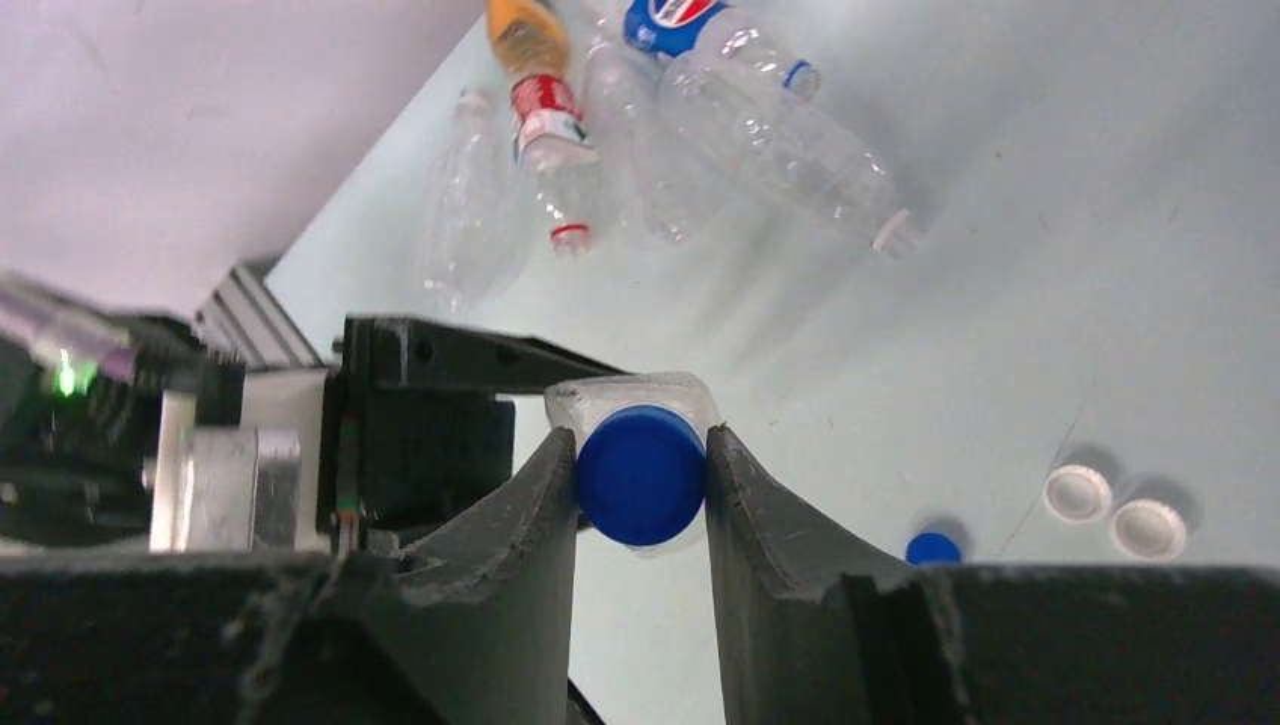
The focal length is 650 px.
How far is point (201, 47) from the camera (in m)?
0.570
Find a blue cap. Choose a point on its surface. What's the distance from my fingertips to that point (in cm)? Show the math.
Where the fingertips would meet: at (642, 441), depth ≈ 14.9 cm
Blue cap: at (642, 459), depth ≈ 13.7 cm
Forward = object depth − fingertip depth = 13.7 − 14.9 = -1.2 cm
Right of the fingertips ≈ 0.0 cm
Down from the fingertips ≈ 0.2 cm
Straight-line distance = √(forward² + right² + down²) = √((-1.2)² + 0.0² + 0.2²) = 1.2 cm
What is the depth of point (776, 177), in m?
0.430
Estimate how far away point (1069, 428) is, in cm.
36.9
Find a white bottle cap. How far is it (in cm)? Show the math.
Location: (1078, 490)
Edge pixels: (1077, 465), (1077, 521)
Size in the image = 521 − 465 = 56 px
Physical size ≈ 3.0 cm
Distance from the camera = focal length × physical size / size in the image = 650 × 3.0 / 56 = 34.8 cm
